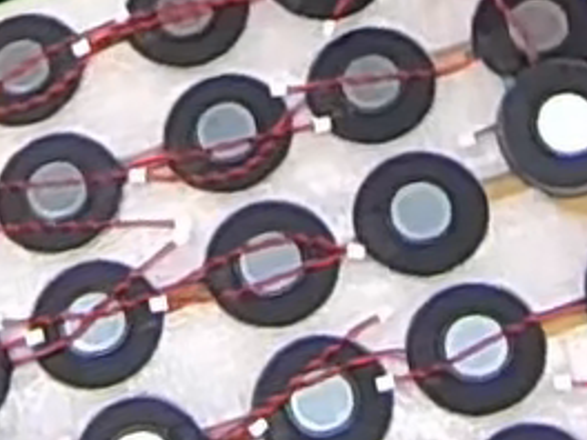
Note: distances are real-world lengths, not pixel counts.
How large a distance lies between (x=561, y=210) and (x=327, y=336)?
0.230 feet

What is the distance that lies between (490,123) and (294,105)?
0.05m

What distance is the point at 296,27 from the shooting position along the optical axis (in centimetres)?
39.5

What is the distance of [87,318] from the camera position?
1.215ft

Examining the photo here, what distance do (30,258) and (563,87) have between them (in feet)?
0.49

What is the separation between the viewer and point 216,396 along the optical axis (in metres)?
0.36

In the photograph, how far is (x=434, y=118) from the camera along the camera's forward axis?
1.253 feet

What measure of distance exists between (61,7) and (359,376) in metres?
0.14

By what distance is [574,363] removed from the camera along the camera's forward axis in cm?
35.6

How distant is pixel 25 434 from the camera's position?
1.187 feet

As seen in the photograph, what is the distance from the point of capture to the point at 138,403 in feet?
1.19

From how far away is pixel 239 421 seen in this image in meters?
0.36

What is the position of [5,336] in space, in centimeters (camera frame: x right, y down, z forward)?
(-7.6, 3.1, 37.0)

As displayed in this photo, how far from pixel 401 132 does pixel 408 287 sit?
0.04 m

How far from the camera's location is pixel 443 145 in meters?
0.38

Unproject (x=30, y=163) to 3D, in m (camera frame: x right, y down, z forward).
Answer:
(-0.072, -0.016, 0.388)

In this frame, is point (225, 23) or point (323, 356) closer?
point (323, 356)

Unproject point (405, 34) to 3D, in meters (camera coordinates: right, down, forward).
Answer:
(0.031, -0.051, 0.394)

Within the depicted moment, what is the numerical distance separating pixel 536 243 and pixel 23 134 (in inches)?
5.64

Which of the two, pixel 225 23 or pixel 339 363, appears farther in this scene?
pixel 225 23
